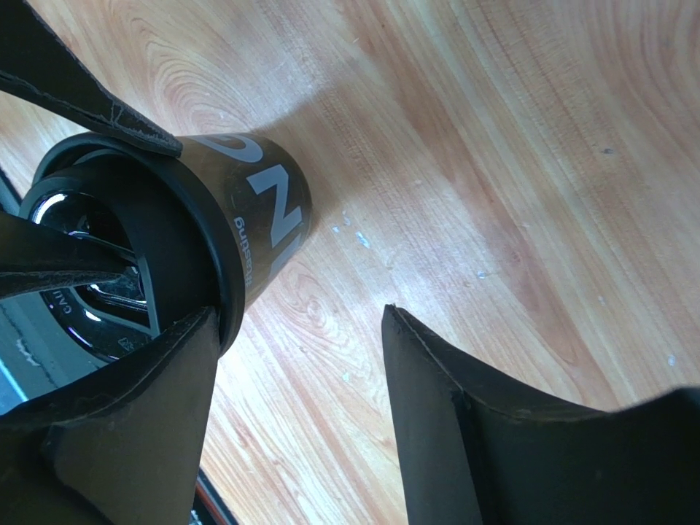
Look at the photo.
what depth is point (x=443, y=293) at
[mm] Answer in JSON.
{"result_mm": 216}
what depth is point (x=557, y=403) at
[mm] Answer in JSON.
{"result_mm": 79}
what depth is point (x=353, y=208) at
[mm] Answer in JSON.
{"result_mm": 218}
